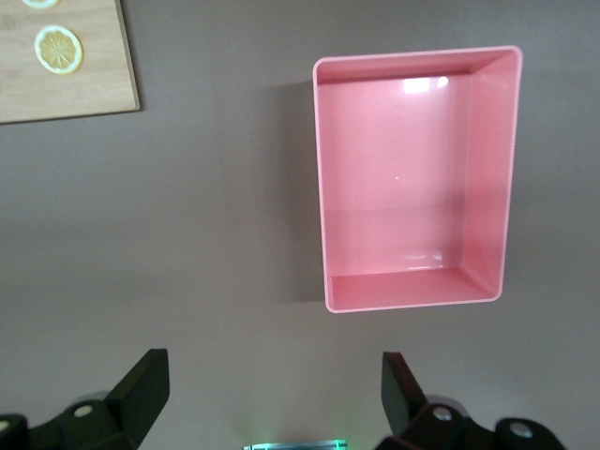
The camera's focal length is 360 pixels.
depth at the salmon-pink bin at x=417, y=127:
0.529 m
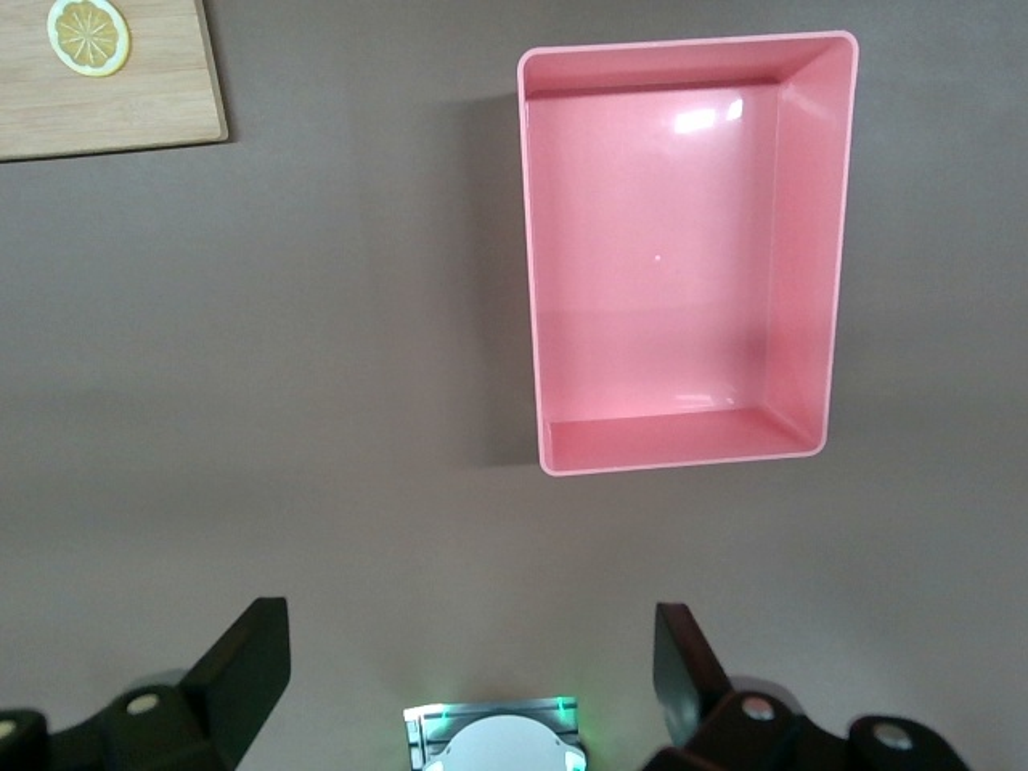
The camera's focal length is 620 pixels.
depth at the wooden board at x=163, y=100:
0.501 m
